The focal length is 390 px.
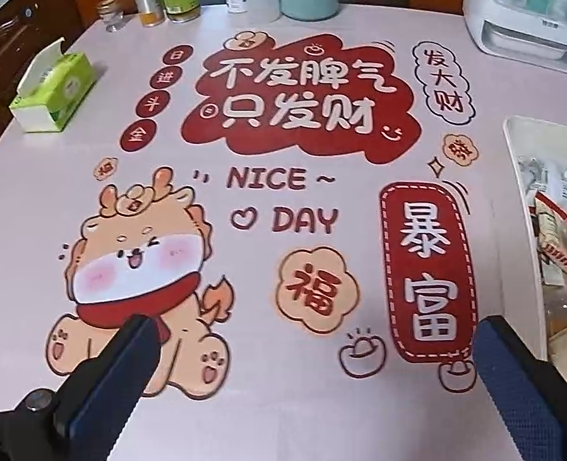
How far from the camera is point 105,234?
422 millimetres

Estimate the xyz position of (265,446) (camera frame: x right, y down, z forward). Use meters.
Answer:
(-0.018, 0.185, 0.296)

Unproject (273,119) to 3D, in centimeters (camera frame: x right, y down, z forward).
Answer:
(-1.5, -14.7, 50.2)

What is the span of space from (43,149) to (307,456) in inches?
21.60

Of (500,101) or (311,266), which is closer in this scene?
(311,266)

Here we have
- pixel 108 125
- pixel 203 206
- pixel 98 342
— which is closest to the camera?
pixel 98 342

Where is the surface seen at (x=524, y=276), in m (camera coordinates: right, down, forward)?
(0.210, 0.043, 0.293)

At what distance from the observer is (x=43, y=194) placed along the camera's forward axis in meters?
0.462

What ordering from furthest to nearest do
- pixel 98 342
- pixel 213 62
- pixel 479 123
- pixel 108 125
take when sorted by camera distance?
pixel 213 62 > pixel 108 125 > pixel 479 123 > pixel 98 342

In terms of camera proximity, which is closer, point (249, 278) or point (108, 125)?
point (249, 278)

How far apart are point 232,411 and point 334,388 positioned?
0.092m

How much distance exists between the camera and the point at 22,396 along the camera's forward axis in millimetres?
319

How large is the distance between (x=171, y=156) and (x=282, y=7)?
38.3 centimetres

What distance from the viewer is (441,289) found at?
1.182ft

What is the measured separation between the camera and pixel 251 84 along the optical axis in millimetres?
545

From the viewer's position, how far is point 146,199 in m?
0.444

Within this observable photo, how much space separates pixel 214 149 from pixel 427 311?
12.37 inches

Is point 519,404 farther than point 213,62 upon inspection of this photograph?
No

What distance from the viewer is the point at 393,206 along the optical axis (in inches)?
16.39

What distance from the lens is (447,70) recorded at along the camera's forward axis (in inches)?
21.53

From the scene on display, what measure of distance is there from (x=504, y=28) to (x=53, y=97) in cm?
73.5

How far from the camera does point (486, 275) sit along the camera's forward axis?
1.189 ft

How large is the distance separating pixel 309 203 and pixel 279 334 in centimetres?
15.0
